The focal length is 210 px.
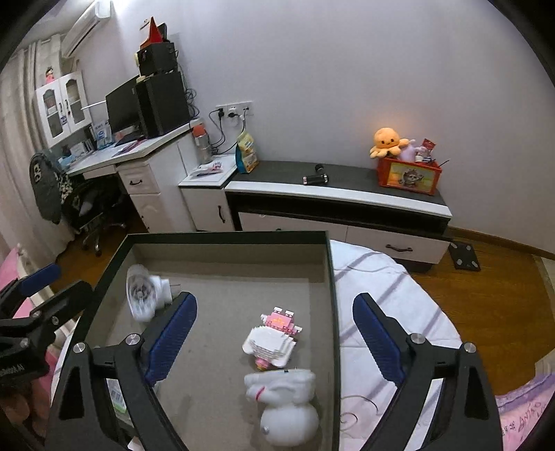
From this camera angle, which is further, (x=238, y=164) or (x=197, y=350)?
(x=238, y=164)

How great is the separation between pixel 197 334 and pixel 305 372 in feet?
0.420

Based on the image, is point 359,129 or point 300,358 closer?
point 300,358

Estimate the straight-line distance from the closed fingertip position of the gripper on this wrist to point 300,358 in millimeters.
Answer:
95

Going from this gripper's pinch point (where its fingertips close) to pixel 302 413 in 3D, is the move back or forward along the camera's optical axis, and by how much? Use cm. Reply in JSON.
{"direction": "back", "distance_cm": 2.1}

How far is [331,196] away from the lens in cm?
91.1

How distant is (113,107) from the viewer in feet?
3.396

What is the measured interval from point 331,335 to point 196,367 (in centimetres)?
13.7

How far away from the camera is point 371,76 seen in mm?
753

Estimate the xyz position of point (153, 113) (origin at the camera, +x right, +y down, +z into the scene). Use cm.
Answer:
(-64.2, -66.6, 87.5)

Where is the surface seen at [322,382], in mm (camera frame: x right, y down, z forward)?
(43, 127, 154)

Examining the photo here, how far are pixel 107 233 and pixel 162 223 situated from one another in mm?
994

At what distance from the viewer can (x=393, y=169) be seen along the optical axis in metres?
0.869

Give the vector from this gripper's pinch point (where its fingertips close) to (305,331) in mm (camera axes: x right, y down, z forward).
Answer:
(31, 57, 68)

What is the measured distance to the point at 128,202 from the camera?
180.2 centimetres

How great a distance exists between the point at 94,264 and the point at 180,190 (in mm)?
1076

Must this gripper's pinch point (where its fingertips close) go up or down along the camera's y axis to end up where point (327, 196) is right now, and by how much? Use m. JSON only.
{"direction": "up", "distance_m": 0.221}

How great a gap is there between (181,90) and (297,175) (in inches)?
34.33

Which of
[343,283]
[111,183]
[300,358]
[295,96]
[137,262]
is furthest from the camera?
[111,183]

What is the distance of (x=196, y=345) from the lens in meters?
0.195

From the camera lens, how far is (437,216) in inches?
30.48

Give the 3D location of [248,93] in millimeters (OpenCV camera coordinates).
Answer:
(-142, -818, 1003)

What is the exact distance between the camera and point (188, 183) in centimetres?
109.5

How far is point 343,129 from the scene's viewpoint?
1.007 metres

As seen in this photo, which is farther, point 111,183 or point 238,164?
point 111,183

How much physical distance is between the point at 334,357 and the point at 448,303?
1146 mm

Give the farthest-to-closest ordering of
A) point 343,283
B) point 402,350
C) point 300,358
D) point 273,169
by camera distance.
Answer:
point 273,169 > point 343,283 > point 300,358 > point 402,350
